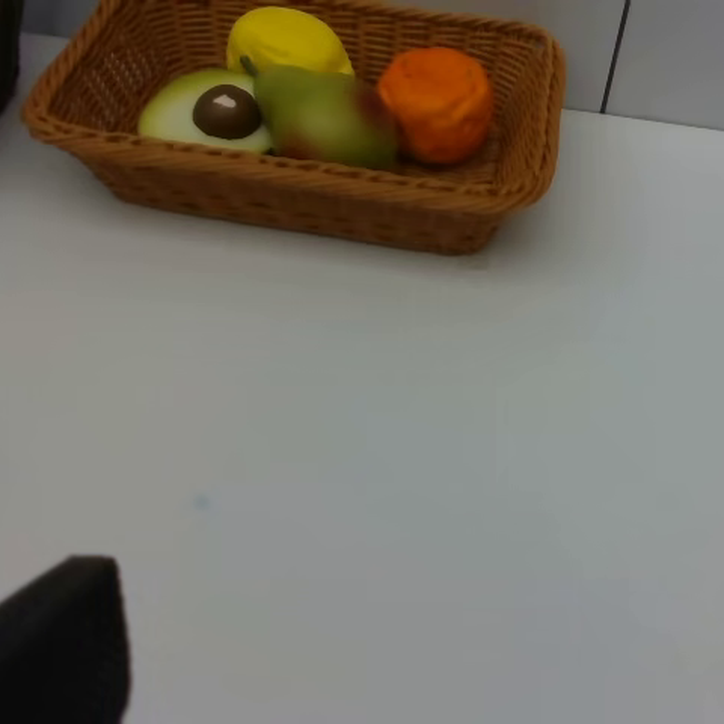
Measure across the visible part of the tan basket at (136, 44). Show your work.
Physical size: about 29.7 cm
Opposite edges: (41, 77), (558, 148)
Apparent size = sqrt((558 - 41)^2 + (148 - 77)^2) = 522 px
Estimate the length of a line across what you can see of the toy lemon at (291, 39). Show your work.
Physical size: about 6.7 cm
Opposite edges: (230, 38), (340, 41)
Apparent size = sqrt((340 - 230)^2 + (41 - 38)^2) = 110 px
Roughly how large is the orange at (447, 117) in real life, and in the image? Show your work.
Physical size: about 7.1 cm
Opposite edges: (419, 50), (465, 158)
Apparent size = sqrt((465 - 419)^2 + (158 - 50)^2) = 117 px
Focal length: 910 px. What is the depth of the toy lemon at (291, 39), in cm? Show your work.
Distance from the camera = focal length * physical size / apparent size = 910 * 6.7 / 110 = 55.4 cm
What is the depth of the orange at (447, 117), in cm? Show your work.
Distance from the camera = focal length * physical size / apparent size = 910 * 7.1 / 117 = 55.2 cm
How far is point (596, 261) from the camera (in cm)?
56.1
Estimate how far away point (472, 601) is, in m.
0.401
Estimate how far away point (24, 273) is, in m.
0.513
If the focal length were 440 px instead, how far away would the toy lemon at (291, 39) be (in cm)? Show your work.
Distance from the camera = focal length * physical size / apparent size = 440 * 6.7 / 110 = 26.8 cm
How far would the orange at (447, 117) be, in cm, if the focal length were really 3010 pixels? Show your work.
Distance from the camera = focal length * physical size / apparent size = 3010 * 7.1 / 117 = 182.7 cm
